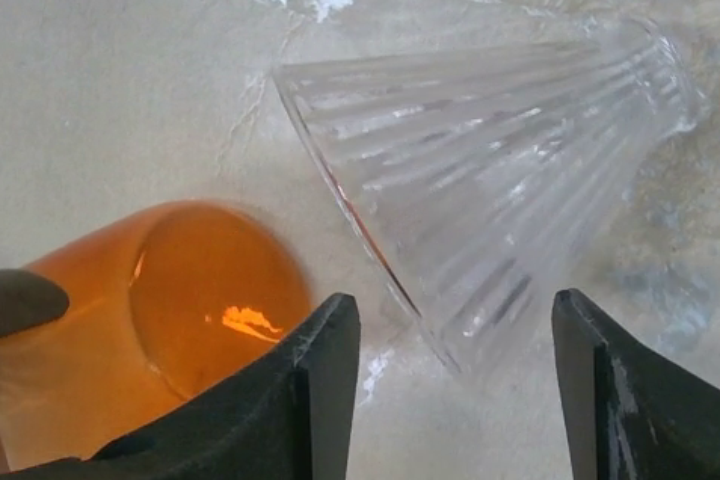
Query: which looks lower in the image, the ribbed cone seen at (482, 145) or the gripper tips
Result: The gripper tips
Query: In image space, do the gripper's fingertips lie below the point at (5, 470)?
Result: No
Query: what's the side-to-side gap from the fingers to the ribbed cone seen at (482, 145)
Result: Right: 0.4 inches
